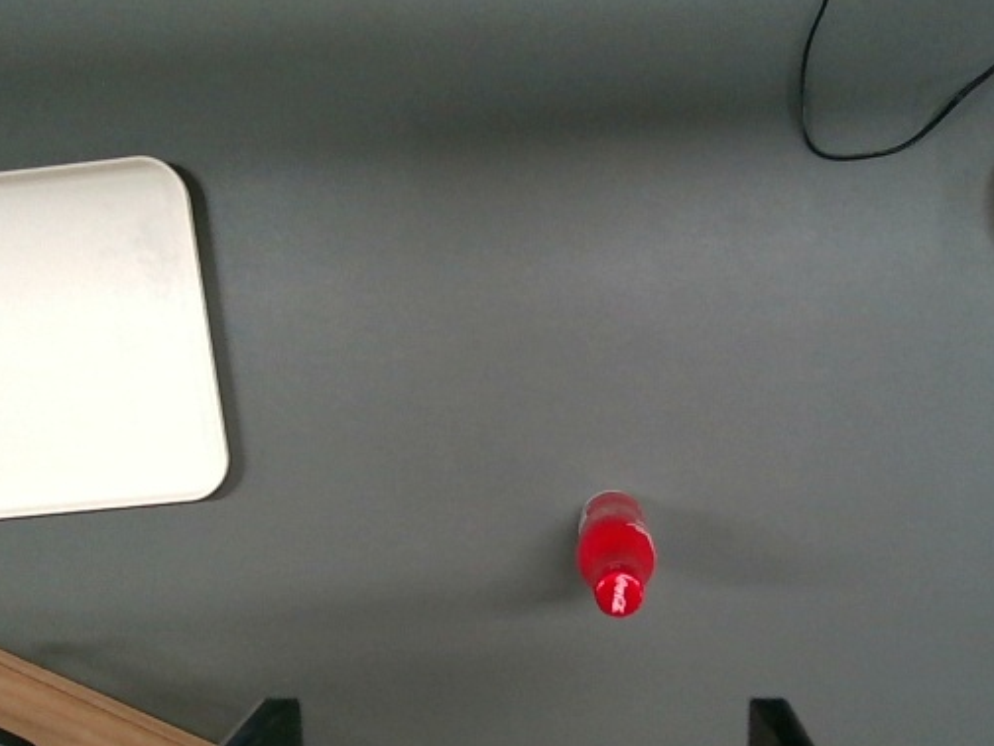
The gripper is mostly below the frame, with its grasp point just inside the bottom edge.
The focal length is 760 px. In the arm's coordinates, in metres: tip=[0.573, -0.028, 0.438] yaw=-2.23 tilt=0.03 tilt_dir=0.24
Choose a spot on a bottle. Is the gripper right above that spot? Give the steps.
Bottle: at (615, 540)
Going straight down, the gripper lands at: (570, 459)
Error right in the picture ~ 0.031 m
Error up in the picture ~ -0.038 m
Picture right, in the arm's axes = (cos(yaw), sin(yaw)) = (cos(-2.23), sin(-2.23)) = (-0.612, -0.790)
Picture up, in the arm's axes = (-sin(yaw), cos(yaw)) = (0.790, -0.612)
Move = error right * picture right + error up * picture up = 0.031 * (-0.612, -0.790) + (-0.038) * (0.790, -0.612) = (-0.049, -0.001) m
New position = tip + move = (0.573, -0.028) + (-0.049, -0.001) = (0.524, -0.029) m
Length of the move = sqrt((-0.049)**2 + (-0.001)**2) = 0.049 m
Lined up (within 0.02 m)? 0.049 >= 0.02, so no
